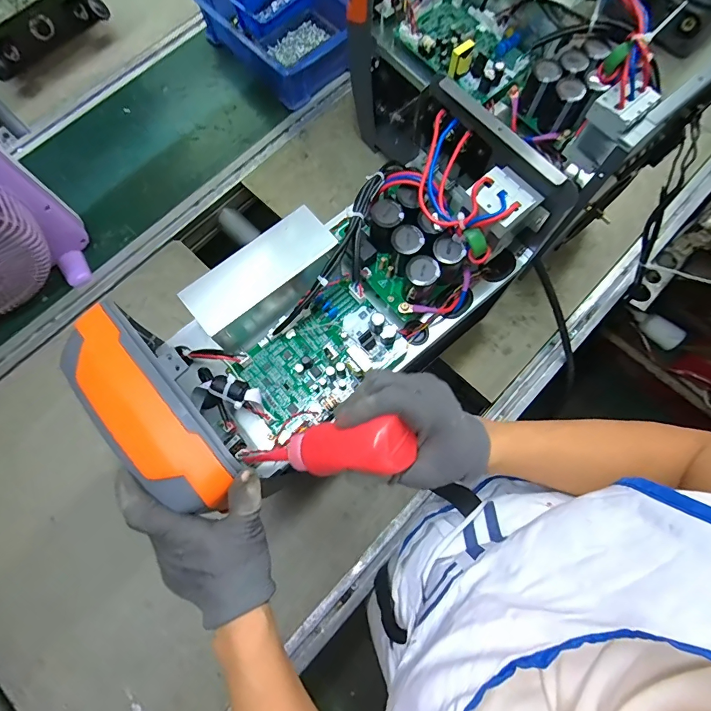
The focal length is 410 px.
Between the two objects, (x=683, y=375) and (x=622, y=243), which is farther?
(x=683, y=375)

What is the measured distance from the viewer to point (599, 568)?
0.208 meters

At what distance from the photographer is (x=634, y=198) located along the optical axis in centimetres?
74.1

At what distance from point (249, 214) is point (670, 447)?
0.731 metres

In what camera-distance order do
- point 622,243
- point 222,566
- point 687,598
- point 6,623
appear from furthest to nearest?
point 622,243, point 6,623, point 222,566, point 687,598

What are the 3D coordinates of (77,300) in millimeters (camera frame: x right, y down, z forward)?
(-476, -93, 705)

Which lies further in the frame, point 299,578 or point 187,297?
point 299,578

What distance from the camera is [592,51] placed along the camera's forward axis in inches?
19.16

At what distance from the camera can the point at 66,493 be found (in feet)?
2.065

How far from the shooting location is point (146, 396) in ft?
1.047

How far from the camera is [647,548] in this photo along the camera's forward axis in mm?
204

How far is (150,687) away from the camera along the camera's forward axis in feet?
1.800

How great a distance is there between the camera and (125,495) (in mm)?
310

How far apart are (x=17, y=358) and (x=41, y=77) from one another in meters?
0.599

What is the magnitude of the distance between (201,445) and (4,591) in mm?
529

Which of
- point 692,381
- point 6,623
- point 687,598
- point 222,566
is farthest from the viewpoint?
point 692,381

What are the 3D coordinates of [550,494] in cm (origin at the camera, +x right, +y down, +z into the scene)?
(17.2, 12.2, 36.1)

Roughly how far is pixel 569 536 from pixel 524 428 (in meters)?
0.143

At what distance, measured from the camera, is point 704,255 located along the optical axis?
779 mm

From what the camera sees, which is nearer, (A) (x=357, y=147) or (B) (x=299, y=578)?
(B) (x=299, y=578)

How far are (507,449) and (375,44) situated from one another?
597 millimetres

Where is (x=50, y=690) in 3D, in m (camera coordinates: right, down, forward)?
(-0.402, 0.442, 0.542)

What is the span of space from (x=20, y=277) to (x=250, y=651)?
1.991ft
